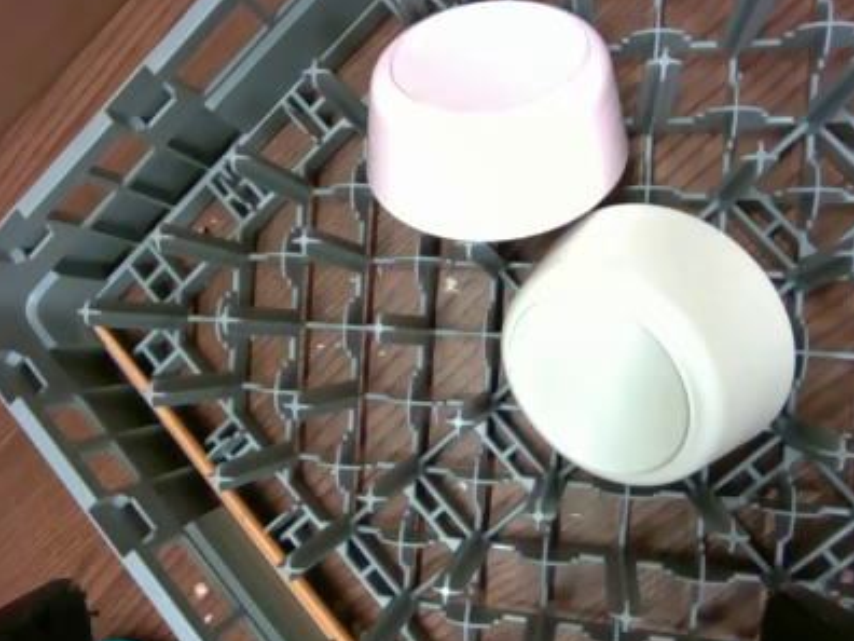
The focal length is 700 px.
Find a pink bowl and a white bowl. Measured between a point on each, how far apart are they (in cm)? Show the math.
Pink bowl: at (499, 130), depth ≈ 26.4 cm
White bowl: at (648, 333), depth ≈ 24.8 cm
Gap across the image ≈ 9.3 cm
Depth gap = 26.4 − 24.8 = 1.6 cm
Distance = √(gap across the image² + depth gap²) = √(9.3² + 1.6²) = 9.4 cm
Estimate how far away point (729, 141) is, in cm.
34.4
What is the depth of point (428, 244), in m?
0.389
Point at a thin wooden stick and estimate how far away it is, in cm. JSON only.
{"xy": [311, 603], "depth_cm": 38.6}
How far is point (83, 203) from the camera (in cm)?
36.3
